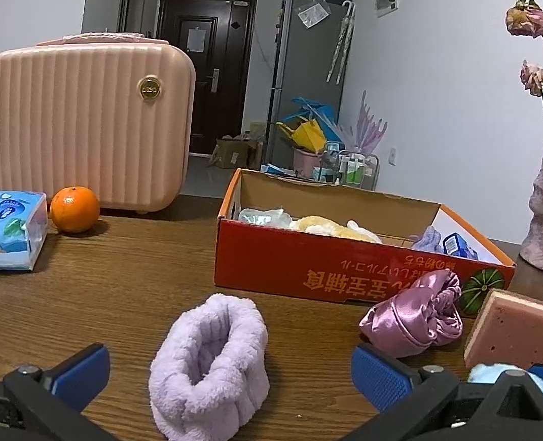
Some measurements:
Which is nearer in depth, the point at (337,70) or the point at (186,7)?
The point at (337,70) is closer to the camera.
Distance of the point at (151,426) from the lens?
Looks like 19 cm.
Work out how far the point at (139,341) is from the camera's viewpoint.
27 cm or so.
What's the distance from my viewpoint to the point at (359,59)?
Looks like 260 cm.
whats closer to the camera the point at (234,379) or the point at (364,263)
The nearer one is the point at (234,379).
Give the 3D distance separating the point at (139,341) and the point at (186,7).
Just about 487 cm.
